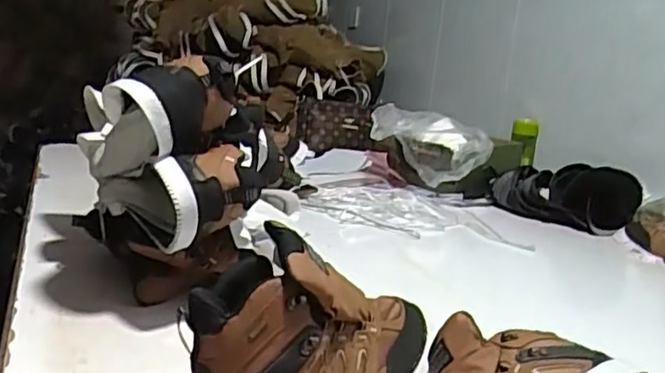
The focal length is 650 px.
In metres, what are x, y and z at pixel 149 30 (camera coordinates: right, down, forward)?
(-0.760, -0.647, 2.682)

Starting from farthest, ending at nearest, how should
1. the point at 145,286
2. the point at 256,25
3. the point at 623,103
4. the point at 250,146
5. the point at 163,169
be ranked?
the point at 256,25, the point at 623,103, the point at 250,146, the point at 145,286, the point at 163,169

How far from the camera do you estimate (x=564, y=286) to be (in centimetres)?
120.4

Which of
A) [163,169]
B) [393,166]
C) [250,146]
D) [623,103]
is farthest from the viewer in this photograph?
[393,166]

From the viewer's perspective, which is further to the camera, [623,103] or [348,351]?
[623,103]

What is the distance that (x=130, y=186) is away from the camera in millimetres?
799

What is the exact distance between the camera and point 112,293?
80.9cm

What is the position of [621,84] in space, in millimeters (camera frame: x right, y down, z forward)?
(594, -210, 1327)

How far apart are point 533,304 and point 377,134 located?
510 millimetres

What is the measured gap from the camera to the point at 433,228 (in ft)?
4.222

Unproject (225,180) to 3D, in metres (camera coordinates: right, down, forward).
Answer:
(-0.129, -0.008, 0.773)

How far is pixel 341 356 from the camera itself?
0.583 m

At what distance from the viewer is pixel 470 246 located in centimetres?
122.8

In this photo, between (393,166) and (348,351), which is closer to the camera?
(348,351)

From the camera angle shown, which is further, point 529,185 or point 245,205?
point 529,185

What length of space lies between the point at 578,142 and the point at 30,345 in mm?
1200

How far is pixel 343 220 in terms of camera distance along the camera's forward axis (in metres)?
1.277

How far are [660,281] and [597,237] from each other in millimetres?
184

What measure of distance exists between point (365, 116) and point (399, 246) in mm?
717

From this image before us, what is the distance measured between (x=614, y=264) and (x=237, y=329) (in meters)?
0.917

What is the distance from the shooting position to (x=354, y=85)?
2.275 m

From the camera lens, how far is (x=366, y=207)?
133.2 cm

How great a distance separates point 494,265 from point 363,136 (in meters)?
0.747
